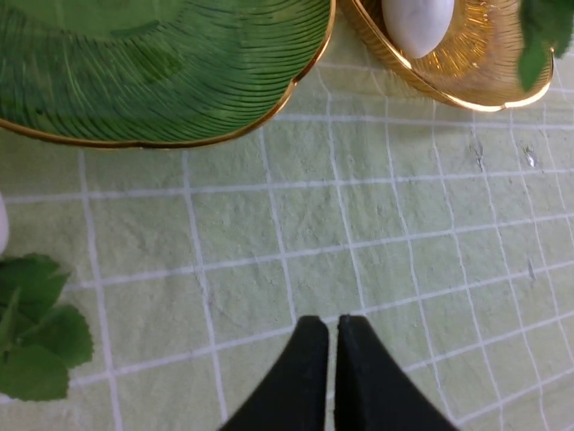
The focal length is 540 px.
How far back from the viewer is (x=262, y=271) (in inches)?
11.44

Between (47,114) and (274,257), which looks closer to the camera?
(47,114)

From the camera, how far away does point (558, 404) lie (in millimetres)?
391

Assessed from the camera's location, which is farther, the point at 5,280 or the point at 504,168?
the point at 504,168

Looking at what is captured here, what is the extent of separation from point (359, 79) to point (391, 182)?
0.234 ft

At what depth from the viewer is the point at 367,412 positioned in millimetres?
77

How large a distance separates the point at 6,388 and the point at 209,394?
3.55 inches

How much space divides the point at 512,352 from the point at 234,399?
21.9cm

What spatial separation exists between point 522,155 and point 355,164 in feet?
0.59

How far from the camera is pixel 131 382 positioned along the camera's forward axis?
0.24 m

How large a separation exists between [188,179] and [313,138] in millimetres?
86

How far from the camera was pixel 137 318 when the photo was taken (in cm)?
25.3

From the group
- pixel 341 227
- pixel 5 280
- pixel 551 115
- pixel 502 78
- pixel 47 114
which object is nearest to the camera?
pixel 5 280

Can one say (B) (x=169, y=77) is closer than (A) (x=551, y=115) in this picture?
Yes

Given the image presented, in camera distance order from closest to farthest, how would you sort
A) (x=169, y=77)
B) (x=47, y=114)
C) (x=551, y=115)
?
(x=47, y=114) → (x=169, y=77) → (x=551, y=115)

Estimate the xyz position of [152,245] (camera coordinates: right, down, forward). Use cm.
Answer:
(-6.4, 1.5, 26.4)

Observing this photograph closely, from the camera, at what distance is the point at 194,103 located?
0.926 feet

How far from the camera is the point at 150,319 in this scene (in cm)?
25.5

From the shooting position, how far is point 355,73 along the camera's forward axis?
1.167 feet

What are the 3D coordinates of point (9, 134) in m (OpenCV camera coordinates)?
(-0.119, -0.035, 0.243)

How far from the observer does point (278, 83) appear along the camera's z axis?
28.6cm

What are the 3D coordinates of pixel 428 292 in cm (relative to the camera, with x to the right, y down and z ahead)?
(9.3, 5.1, 35.0)

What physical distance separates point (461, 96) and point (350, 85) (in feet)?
0.26
